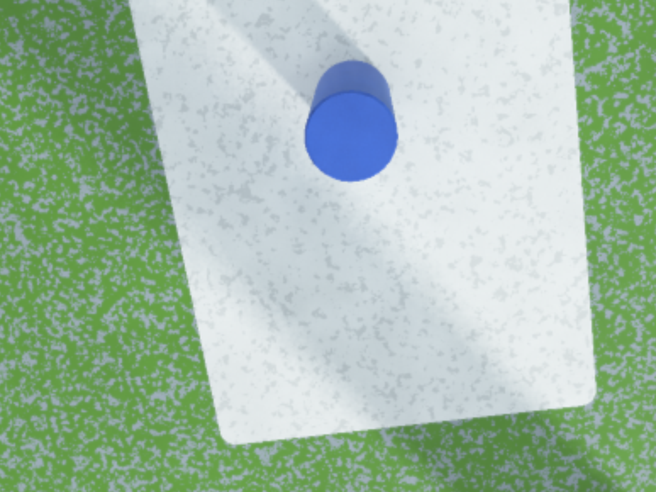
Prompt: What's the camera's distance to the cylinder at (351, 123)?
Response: 33.8 cm

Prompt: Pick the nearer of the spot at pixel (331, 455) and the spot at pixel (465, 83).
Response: the spot at pixel (465, 83)

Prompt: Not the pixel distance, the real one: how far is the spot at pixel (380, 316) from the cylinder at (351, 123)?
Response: 15.3 cm

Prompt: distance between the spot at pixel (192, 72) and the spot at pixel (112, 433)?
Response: 21.4 cm

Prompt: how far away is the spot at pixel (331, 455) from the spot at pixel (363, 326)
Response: 8.3 cm

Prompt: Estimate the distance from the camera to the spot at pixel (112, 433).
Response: 49.5 cm

